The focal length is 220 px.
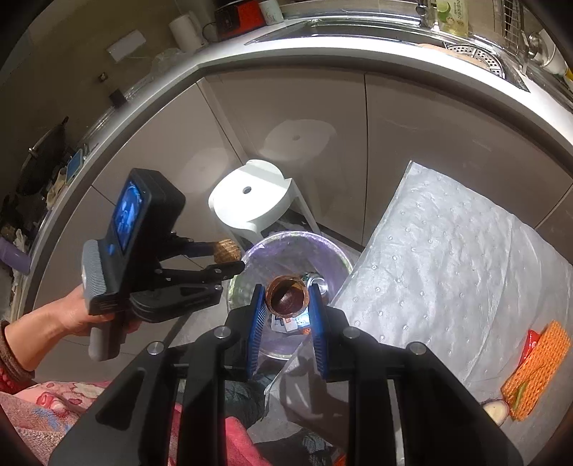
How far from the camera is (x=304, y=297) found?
0.118 metres

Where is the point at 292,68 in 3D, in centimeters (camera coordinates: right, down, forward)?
(1.3, -35.9, 37.4)

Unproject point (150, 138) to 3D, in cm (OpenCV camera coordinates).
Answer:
(-40.5, -29.2, 52.2)

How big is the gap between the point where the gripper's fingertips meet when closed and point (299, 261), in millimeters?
414

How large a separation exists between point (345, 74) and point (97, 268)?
0.463 meters

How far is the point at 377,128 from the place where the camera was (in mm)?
387

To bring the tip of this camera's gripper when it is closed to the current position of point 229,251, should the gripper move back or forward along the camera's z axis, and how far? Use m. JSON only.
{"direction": "forward", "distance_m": 0.131}

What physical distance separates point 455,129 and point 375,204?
14.37 inches

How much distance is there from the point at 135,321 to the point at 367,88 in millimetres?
474

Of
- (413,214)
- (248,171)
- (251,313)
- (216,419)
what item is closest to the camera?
(216,419)

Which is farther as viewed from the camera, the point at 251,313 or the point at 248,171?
the point at 248,171

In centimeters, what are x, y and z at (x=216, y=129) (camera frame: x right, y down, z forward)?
(-24.7, -38.1, 69.9)

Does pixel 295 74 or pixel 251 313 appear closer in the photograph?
pixel 251 313

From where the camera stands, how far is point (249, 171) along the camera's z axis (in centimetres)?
80.3

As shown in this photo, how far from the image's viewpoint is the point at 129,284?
0.416 feet

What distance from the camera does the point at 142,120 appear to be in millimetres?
471

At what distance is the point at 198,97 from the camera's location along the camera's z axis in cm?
57.2

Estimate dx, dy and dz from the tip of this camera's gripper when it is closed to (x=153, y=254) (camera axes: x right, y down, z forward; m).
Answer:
(-0.096, -0.023, 0.008)

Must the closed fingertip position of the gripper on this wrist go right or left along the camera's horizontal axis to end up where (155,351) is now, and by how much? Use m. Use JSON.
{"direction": "left", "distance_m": 0.048}

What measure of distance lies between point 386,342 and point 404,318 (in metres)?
0.034

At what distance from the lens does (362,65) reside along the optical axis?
0.284 metres

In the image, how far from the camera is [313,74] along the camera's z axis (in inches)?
14.16

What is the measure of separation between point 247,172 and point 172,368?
0.800 m

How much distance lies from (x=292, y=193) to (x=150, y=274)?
2.091ft

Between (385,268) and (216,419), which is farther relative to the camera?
(385,268)

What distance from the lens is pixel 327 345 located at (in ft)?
0.239

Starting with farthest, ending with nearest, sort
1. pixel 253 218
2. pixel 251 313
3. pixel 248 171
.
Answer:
pixel 248 171, pixel 253 218, pixel 251 313
